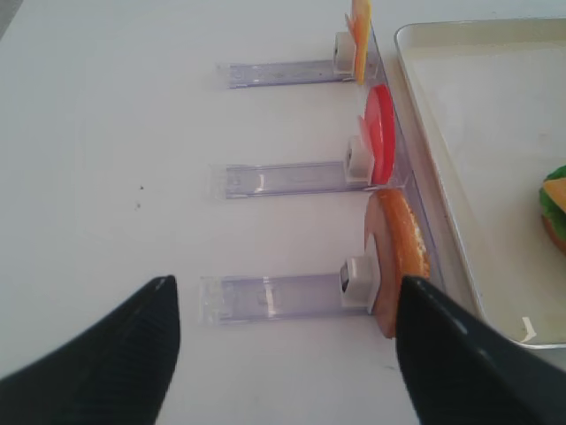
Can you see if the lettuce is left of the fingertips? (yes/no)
no
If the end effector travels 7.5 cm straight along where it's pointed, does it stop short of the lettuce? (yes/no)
yes
